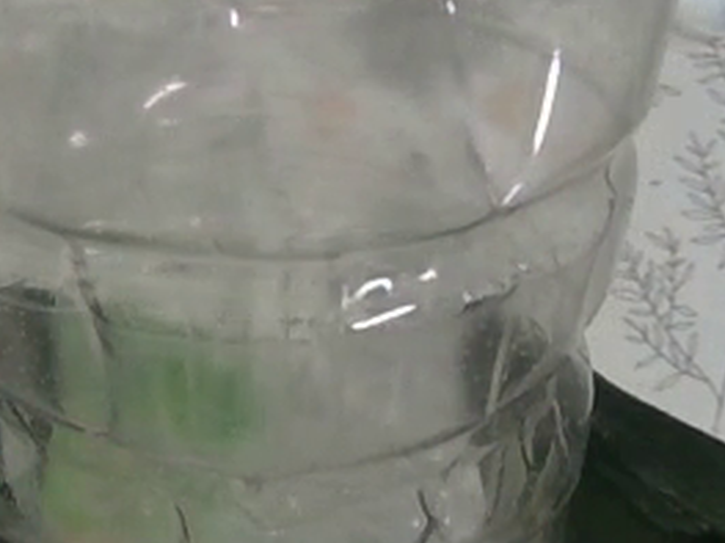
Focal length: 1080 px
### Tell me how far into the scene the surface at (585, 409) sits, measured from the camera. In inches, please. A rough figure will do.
4 inches

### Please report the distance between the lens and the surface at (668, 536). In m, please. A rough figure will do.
0.08 meters

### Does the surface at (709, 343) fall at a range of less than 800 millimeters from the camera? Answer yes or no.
Yes

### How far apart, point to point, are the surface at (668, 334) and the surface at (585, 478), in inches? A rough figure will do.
10 inches

